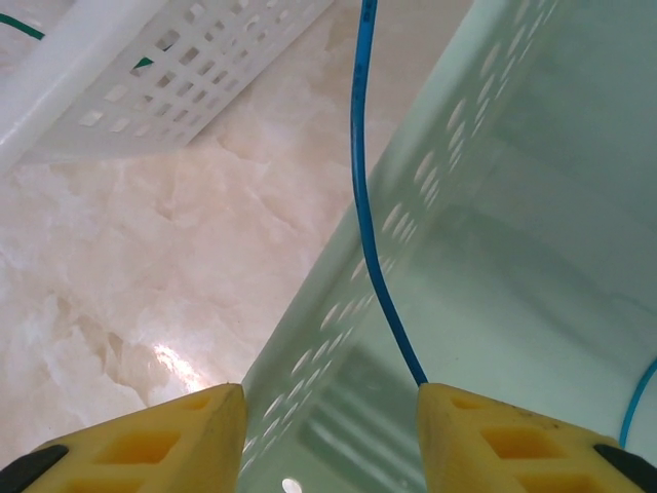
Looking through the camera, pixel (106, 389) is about 20.0 cm away.
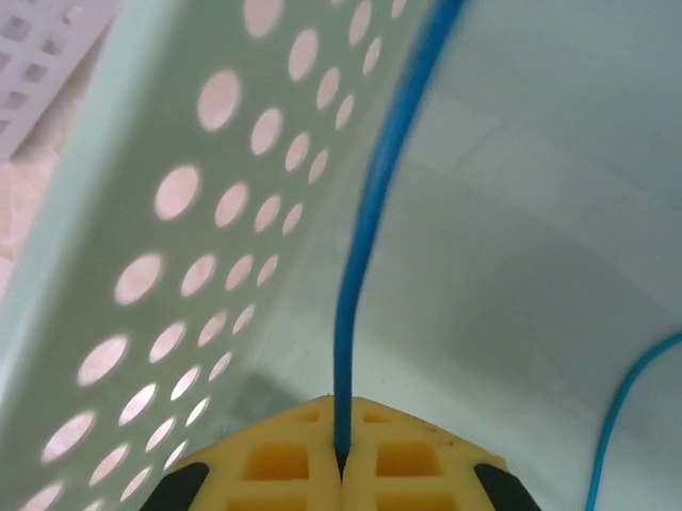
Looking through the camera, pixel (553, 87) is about 11.2 cm away.
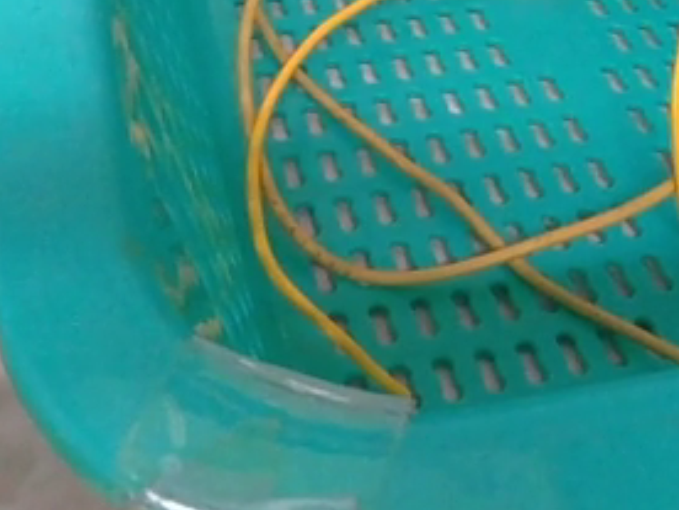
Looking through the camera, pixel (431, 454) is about 8.0 cm away.
